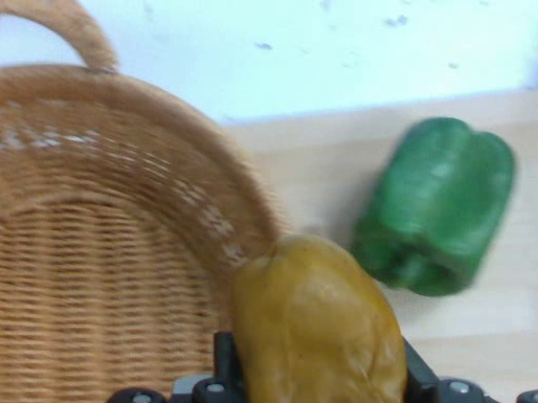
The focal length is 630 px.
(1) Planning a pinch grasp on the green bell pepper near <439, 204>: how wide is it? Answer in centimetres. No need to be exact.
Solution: 6 centimetres
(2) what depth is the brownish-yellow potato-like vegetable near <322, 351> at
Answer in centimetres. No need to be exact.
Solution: 15 centimetres
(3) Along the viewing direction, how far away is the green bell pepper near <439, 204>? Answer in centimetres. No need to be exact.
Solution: 30 centimetres
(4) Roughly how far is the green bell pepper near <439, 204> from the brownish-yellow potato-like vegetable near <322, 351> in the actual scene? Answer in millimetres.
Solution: 184 millimetres
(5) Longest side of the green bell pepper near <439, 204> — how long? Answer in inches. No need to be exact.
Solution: 3 inches
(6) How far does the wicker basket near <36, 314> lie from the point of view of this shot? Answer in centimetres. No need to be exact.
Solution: 36 centimetres
